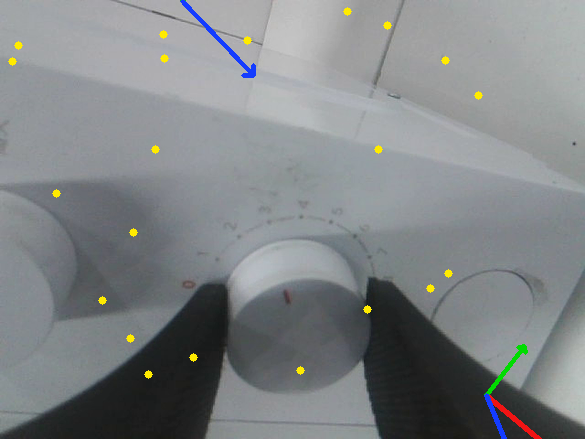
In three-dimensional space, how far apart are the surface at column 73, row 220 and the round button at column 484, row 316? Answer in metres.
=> about 0.121 metres
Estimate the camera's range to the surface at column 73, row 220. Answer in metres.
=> about 0.107 metres
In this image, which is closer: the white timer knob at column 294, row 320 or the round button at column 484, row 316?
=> the white timer knob
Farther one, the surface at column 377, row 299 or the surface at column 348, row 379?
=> the surface at column 348, row 379
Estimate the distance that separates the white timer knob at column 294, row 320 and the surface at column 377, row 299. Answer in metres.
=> about 0.020 metres
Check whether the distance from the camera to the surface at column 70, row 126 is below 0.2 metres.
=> yep
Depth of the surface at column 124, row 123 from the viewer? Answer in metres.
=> about 0.101 metres
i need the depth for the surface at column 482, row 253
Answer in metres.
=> about 0.134 metres
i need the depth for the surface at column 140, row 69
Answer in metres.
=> about 0.118 metres
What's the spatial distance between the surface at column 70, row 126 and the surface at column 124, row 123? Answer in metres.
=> about 0.011 metres
